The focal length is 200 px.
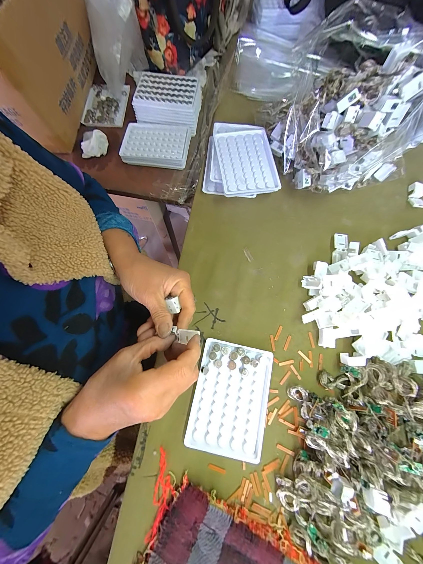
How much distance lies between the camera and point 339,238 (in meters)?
0.323

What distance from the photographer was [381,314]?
0.274 metres

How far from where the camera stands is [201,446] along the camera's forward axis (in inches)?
9.49

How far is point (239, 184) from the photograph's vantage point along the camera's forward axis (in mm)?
324

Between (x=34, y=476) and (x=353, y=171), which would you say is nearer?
(x=34, y=476)

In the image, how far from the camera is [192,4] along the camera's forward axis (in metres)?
0.398

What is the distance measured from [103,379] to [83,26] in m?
0.700

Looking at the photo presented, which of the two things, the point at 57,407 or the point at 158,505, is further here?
the point at 158,505

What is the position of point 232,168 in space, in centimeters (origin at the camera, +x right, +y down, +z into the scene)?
(3.5, -19.2, 33.3)

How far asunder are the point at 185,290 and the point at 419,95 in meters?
0.394

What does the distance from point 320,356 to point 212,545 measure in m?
0.242

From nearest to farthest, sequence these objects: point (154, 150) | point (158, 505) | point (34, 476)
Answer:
point (34, 476) → point (158, 505) → point (154, 150)

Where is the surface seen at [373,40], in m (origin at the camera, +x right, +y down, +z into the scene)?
(0.227, -0.337, 0.276)

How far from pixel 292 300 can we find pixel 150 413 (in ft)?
0.766

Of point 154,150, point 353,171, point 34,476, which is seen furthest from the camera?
point 154,150

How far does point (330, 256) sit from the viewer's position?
323 mm

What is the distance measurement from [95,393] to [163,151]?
421mm

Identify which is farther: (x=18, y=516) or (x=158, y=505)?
(x=158, y=505)

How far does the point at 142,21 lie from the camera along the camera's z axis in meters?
0.365

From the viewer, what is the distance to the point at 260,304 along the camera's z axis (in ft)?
0.979

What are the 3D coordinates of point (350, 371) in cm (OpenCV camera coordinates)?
(18.1, 11.6, 25.7)

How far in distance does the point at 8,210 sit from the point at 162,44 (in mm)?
480

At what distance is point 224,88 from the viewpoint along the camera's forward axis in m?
0.413
